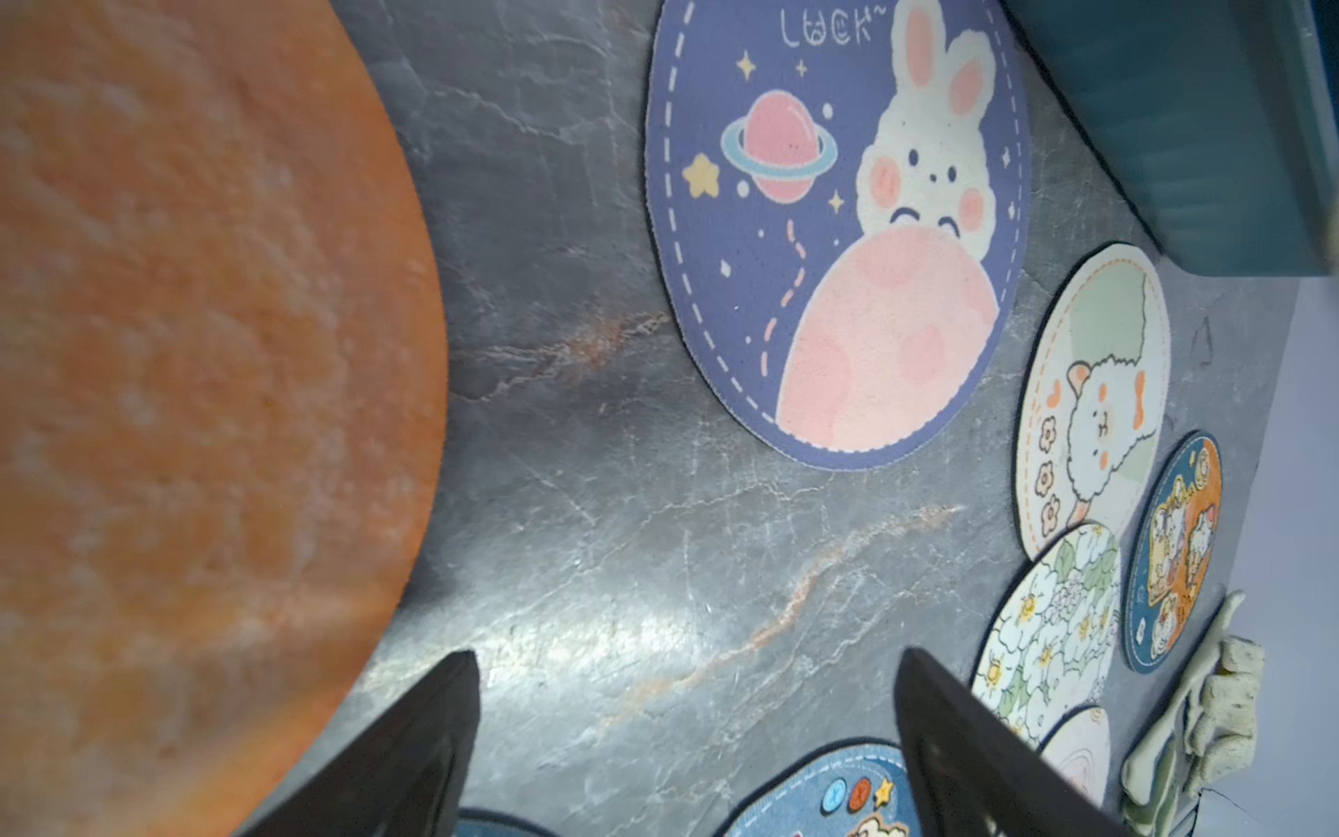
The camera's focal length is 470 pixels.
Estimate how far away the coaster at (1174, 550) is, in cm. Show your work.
Actual size: about 17.6 cm
Edge pixels: (1138, 671), (1206, 433)
Size in the image = sqrt((1206 - 1138)^2 + (671 - 433)^2) = 248 px
Distance = focal length * actual size / size in the image = 470 * 17.6 / 248 = 33.4 cm
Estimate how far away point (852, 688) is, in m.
0.190
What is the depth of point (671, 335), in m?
0.129
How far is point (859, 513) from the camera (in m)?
0.177
